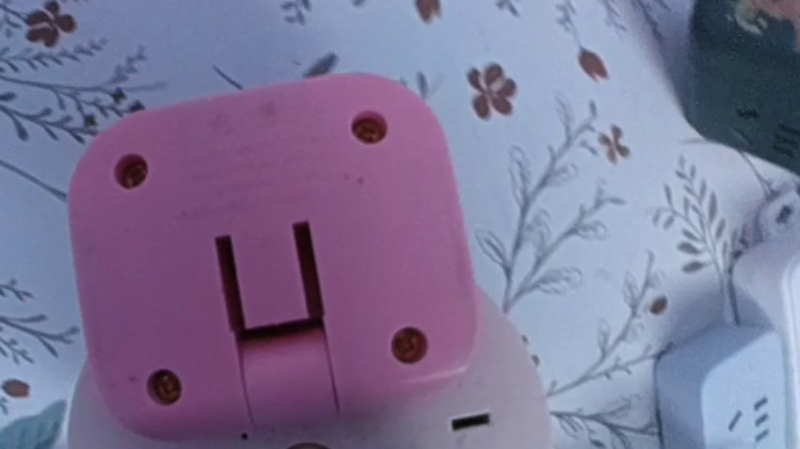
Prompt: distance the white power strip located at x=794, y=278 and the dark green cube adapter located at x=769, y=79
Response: 7.2 centimeters.

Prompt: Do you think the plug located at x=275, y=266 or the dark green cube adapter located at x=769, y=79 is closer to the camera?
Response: The plug.

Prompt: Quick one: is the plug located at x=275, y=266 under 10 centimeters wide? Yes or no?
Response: Yes.

